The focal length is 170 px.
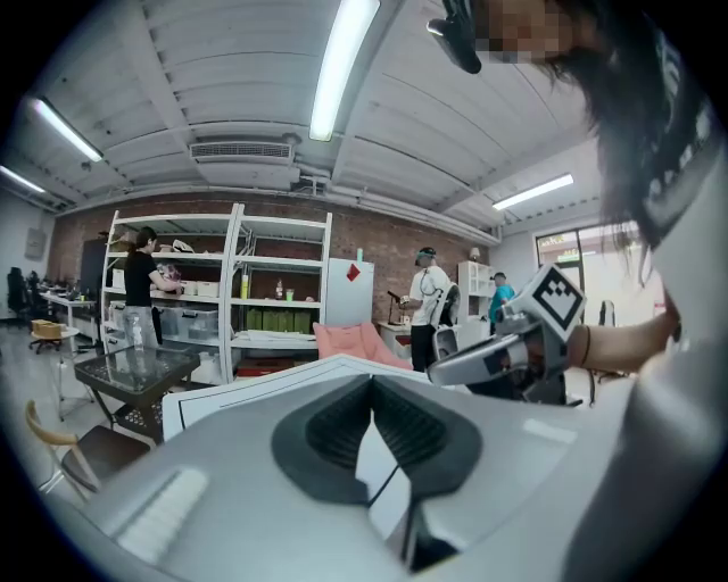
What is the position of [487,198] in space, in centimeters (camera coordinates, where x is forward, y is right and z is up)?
(243.5, 211.0, 164.2)

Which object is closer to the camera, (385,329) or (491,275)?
(385,329)

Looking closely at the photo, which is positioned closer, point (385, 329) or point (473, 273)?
point (385, 329)

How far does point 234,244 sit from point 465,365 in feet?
6.618

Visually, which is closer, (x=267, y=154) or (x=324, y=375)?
(x=324, y=375)

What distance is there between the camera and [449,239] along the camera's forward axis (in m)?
3.314

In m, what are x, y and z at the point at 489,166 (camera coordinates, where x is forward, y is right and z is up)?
(1.757, 1.693, 1.736)

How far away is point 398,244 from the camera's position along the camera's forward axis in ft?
9.439

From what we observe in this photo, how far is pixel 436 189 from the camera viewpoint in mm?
2491

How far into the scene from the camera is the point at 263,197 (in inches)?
83.24

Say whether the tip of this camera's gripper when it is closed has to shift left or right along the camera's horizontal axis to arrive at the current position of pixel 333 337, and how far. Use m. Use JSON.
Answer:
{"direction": "left", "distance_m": 0.317}

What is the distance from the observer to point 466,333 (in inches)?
117.12

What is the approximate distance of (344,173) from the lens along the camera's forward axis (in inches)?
87.86

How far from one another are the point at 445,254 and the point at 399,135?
7.643 feet

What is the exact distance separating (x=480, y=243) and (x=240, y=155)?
484.0 centimetres

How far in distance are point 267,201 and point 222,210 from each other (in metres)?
0.694

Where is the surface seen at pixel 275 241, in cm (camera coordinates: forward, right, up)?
(217.1, -128.2, 69.5)

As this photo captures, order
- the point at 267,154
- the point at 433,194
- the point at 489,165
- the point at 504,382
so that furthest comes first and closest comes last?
1. the point at 433,194
2. the point at 489,165
3. the point at 267,154
4. the point at 504,382

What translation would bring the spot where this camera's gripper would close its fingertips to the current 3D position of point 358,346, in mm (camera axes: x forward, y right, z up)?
(1512, -94, -486)

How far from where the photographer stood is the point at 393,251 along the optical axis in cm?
283.7

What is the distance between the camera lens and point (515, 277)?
10.795 ft

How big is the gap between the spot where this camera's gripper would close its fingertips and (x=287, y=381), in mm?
598

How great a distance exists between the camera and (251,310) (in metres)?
1.714

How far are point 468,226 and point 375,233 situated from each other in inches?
71.85

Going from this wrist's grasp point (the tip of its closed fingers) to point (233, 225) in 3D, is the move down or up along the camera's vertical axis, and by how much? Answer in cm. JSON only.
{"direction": "up", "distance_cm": 72.7}

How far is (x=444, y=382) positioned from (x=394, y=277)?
270.5cm

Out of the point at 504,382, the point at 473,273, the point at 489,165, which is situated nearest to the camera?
the point at 504,382
